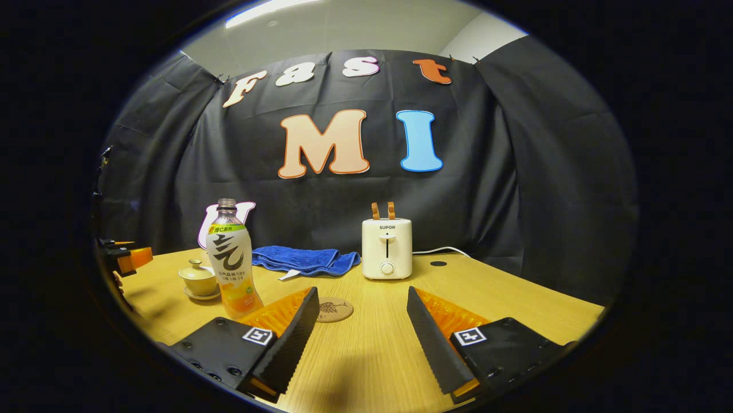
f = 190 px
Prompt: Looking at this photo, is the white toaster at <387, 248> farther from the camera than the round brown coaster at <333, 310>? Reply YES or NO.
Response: YES

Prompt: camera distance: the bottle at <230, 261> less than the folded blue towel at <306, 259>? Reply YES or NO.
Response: YES

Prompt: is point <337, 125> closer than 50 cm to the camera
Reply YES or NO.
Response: NO

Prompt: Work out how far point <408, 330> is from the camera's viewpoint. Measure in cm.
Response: 22.5 cm

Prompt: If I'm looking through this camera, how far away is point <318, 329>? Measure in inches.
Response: 9.0 in

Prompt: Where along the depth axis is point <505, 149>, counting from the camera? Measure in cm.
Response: 63.5 cm

